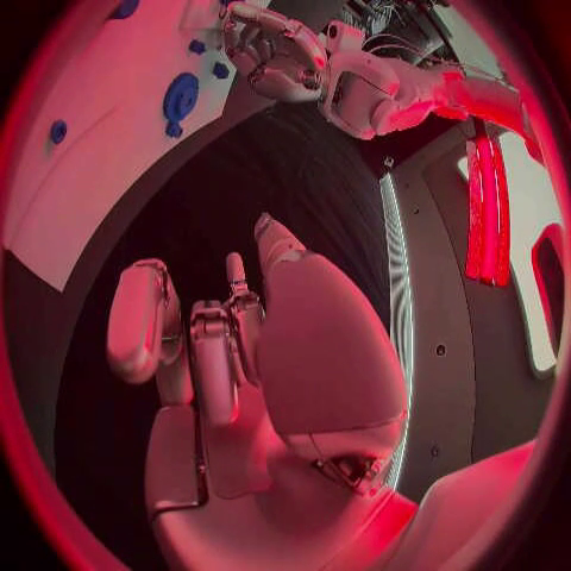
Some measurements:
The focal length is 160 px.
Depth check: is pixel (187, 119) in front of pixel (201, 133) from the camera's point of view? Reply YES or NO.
YES

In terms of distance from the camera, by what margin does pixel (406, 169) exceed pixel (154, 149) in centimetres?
167.1

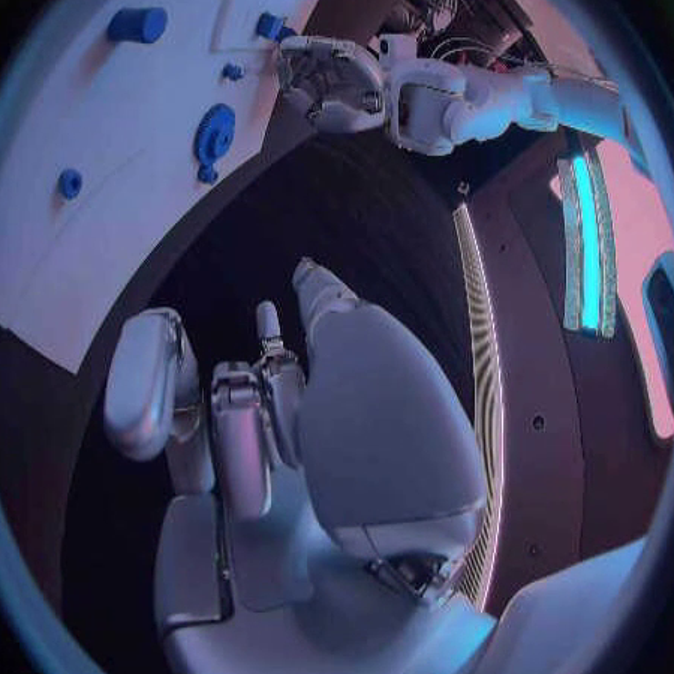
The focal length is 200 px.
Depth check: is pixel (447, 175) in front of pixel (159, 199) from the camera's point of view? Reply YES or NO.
NO

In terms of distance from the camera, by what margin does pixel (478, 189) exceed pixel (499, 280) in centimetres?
56.0

